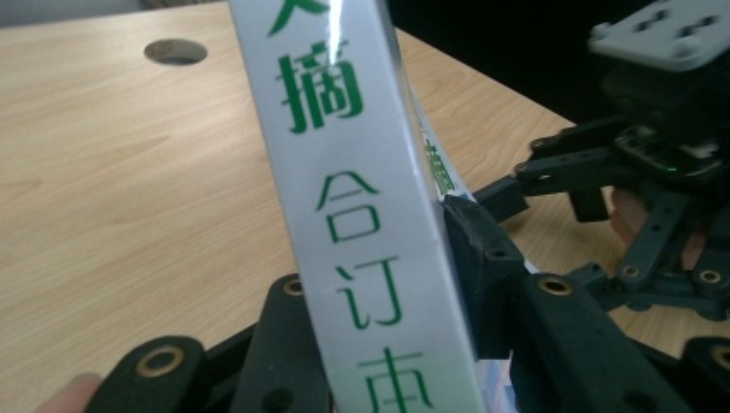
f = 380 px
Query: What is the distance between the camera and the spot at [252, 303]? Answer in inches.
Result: The camera is 7.0 in from the spot at [252, 303].
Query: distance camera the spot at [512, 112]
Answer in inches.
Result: The camera is 14.3 in from the spot at [512, 112].
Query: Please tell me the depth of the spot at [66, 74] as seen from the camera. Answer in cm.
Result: 27.0 cm from the camera.
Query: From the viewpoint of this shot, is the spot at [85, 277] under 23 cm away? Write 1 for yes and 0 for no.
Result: 1
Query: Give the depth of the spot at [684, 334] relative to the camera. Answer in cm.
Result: Somewhere near 21.8 cm.
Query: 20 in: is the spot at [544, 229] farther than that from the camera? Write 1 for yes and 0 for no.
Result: 0
